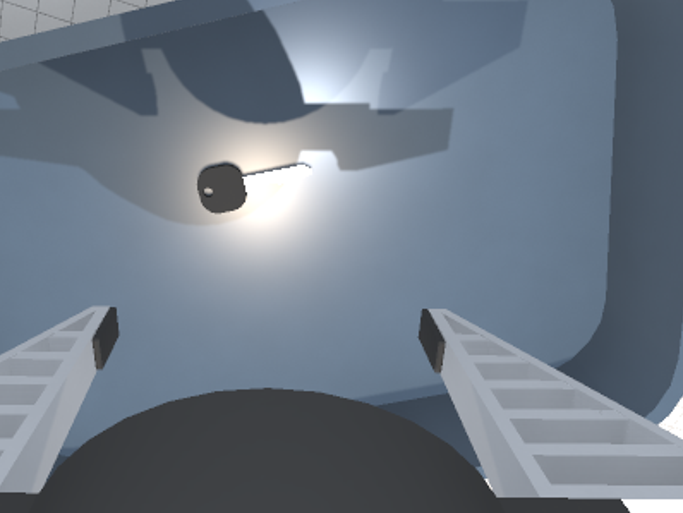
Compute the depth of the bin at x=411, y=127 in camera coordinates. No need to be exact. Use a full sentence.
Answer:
Measured from the camera, the bin at x=411, y=127 is 231 mm away.
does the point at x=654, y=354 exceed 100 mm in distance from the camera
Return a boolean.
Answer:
True
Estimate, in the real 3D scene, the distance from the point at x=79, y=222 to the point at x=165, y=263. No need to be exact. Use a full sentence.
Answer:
A straight line from the point at x=79, y=222 to the point at x=165, y=263 would be 40 mm long.
